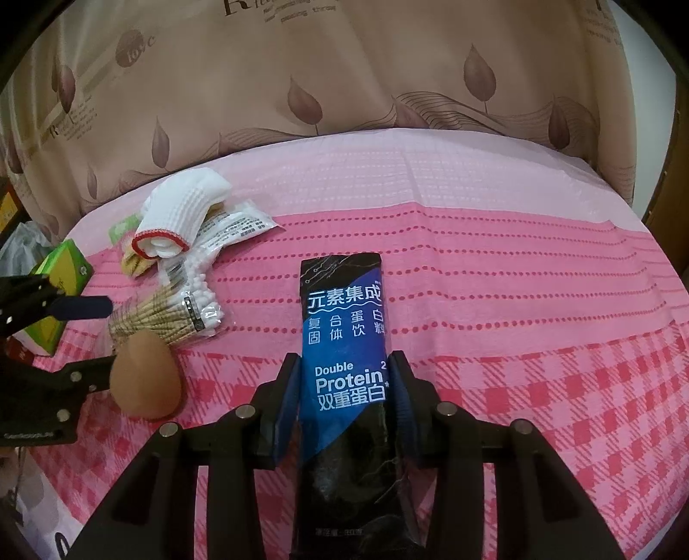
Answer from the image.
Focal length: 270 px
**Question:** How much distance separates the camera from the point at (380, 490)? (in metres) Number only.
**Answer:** 0.075

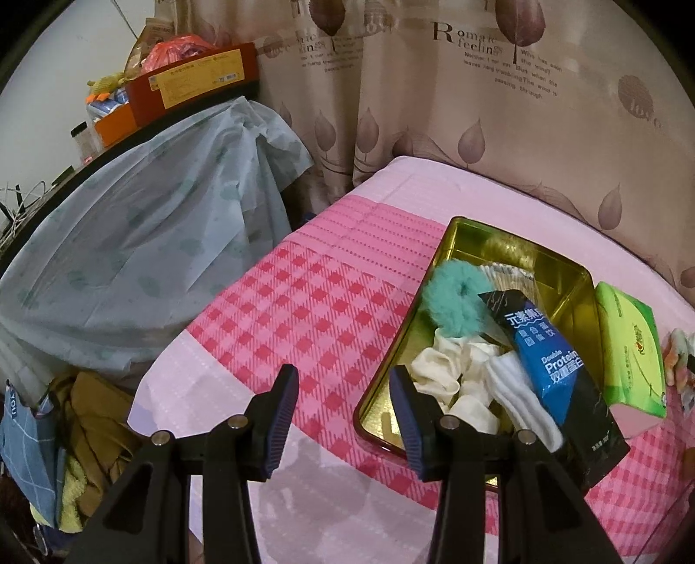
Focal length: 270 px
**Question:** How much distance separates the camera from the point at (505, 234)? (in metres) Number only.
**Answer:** 0.238

